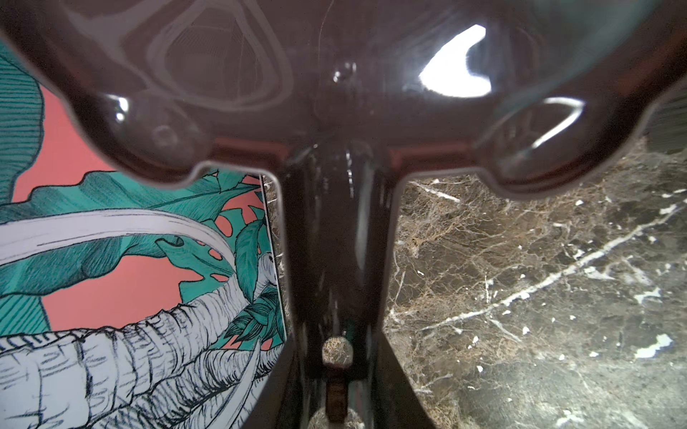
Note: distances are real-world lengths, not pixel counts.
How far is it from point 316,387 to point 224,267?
47.7 centimetres

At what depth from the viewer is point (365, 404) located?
6.3 cm

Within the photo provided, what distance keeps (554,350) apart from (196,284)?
20.33 inches

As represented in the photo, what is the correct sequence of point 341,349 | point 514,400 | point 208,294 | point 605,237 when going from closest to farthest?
point 341,349, point 605,237, point 514,400, point 208,294

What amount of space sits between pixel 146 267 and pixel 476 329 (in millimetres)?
485

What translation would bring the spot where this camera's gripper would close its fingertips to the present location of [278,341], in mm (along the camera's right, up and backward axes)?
(-127, -221, -431)

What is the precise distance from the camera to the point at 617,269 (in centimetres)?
24.2

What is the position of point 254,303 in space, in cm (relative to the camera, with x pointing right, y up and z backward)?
(-17.3, -19.0, -51.1)

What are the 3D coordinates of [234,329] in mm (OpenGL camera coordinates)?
(-193, -216, -457)

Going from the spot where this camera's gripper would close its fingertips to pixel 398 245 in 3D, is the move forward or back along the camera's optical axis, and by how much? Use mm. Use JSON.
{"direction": "forward", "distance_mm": 278}

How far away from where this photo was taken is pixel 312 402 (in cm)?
6.4

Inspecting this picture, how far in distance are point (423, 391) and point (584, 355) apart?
18.5 centimetres

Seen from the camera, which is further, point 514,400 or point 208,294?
point 208,294

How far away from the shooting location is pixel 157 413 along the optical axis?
332 millimetres

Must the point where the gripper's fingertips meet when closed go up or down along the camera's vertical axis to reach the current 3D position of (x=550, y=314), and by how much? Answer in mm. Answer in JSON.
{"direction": "down", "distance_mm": 60}

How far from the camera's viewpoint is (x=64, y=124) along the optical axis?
36.6 centimetres

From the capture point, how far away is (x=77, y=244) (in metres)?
0.33

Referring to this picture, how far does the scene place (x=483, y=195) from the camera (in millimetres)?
315

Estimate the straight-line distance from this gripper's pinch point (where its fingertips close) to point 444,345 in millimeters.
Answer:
295

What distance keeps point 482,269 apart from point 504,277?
2.4 cm

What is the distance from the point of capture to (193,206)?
0.48 m

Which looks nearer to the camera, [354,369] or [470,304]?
[354,369]

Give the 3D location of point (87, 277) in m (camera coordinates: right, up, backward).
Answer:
(-0.334, -0.089, -0.323)

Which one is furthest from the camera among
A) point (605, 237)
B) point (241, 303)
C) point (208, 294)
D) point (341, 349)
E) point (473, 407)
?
point (241, 303)

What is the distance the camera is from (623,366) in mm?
233

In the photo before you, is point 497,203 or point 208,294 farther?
point 208,294

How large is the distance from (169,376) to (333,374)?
42.1 cm
